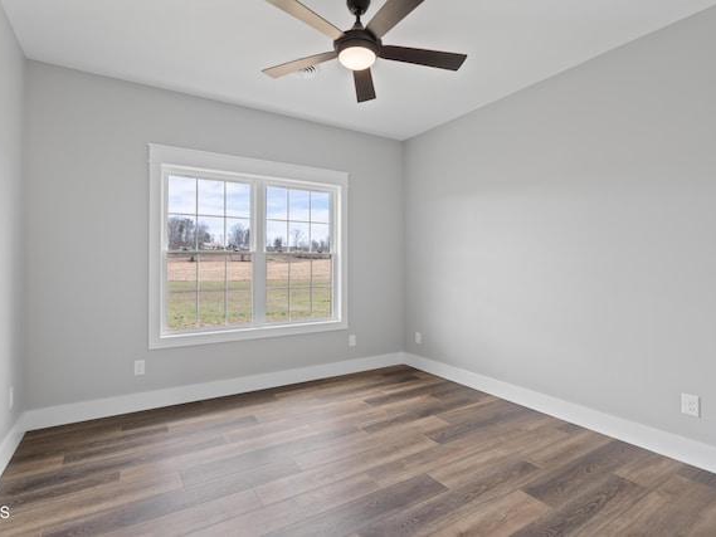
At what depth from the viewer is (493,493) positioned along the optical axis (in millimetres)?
2158

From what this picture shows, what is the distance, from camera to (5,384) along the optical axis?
2.40 m

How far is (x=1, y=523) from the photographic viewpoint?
181 centimetres

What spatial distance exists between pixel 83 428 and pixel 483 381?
3528 mm

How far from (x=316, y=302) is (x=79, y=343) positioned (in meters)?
2.23

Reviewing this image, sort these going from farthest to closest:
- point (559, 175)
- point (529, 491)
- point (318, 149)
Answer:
1. point (318, 149)
2. point (559, 175)
3. point (529, 491)

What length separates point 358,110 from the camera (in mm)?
3897

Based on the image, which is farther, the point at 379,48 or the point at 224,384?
the point at 224,384

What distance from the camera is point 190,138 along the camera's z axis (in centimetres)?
348

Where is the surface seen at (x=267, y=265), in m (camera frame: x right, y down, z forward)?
(-0.96, -0.03, 4.01)

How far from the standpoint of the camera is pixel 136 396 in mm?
3234

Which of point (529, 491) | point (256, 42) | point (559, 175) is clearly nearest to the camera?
point (529, 491)

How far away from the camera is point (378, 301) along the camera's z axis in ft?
15.4

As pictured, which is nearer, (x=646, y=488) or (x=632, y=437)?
(x=646, y=488)

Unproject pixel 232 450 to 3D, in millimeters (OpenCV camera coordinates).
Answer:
(-861, 1246, 2577)

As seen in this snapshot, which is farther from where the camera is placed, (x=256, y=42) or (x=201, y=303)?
(x=201, y=303)

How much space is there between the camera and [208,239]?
3.67 m

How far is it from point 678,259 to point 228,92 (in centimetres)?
374

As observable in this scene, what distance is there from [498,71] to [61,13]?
314cm

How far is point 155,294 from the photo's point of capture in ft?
10.9

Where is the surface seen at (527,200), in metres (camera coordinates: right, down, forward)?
(1.54, -0.62, 3.51)

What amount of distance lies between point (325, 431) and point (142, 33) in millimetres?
3133

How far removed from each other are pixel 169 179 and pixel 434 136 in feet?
9.50
